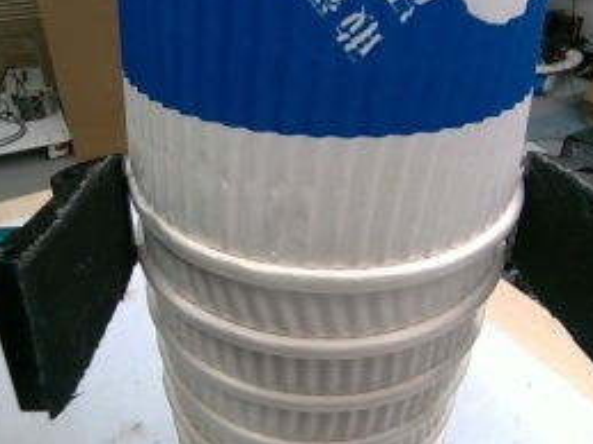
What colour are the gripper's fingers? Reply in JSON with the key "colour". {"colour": "black"}
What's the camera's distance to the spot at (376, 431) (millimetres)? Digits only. 92
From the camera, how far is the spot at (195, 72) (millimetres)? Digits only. 60
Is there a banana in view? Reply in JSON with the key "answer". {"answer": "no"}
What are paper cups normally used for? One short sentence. They are normally used for holding drinks.
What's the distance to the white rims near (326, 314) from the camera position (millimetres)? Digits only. 73
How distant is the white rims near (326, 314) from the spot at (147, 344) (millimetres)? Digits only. 372
